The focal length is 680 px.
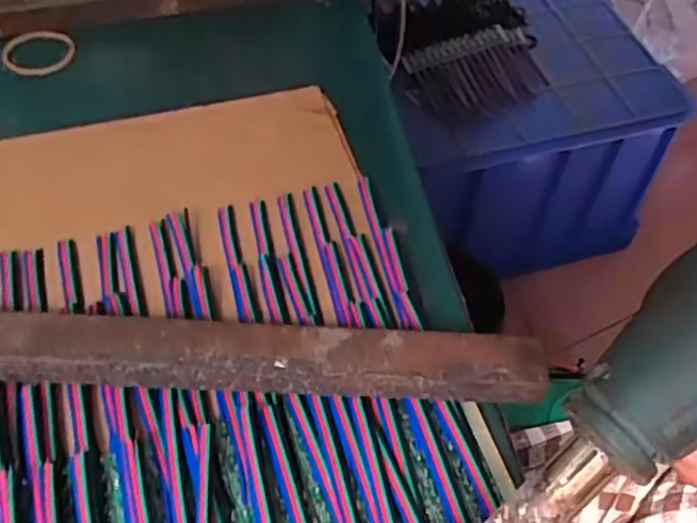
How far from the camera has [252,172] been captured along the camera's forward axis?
0.31 metres

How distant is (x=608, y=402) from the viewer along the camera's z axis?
150 mm

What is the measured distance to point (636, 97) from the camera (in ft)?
3.42

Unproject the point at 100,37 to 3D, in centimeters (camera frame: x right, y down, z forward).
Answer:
(-12.3, -11.0, 37.6)

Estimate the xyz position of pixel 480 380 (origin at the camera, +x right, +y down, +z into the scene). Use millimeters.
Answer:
(45, 41, 224)

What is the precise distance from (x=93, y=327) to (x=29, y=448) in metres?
0.04

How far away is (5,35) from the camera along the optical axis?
371mm

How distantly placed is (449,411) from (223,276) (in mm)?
103

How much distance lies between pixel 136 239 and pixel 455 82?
84.2 cm

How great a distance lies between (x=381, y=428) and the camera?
232 millimetres

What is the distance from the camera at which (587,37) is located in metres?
1.13

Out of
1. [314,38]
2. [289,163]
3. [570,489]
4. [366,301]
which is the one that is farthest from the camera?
[314,38]

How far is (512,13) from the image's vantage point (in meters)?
1.13

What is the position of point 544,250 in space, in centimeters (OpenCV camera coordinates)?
(33.8, -1.5, 115.8)

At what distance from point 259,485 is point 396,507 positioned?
0.150 feet

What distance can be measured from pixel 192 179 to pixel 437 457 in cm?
16.2

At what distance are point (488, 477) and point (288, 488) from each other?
0.221 ft

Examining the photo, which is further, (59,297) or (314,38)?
(314,38)

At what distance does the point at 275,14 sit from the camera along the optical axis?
38.8 centimetres

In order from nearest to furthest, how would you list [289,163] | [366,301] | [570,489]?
[570,489] → [366,301] → [289,163]

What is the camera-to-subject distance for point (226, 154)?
317mm

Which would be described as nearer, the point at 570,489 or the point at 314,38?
the point at 570,489
